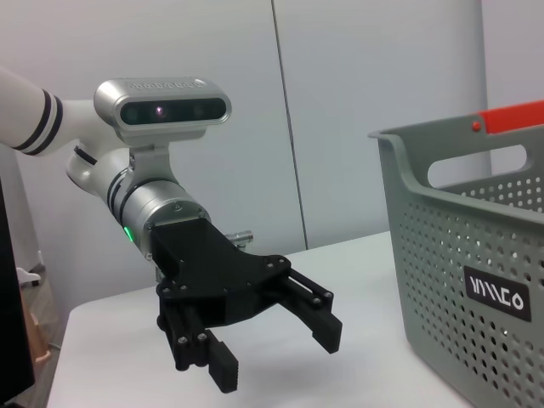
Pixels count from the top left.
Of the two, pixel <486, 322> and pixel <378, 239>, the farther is pixel <378, 239>.
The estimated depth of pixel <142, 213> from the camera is 411mm.
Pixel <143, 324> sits 607mm from the camera.
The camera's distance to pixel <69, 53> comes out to 695mm.
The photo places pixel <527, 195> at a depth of 511mm.
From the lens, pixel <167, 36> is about 719mm away.
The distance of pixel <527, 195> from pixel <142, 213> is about 367mm.
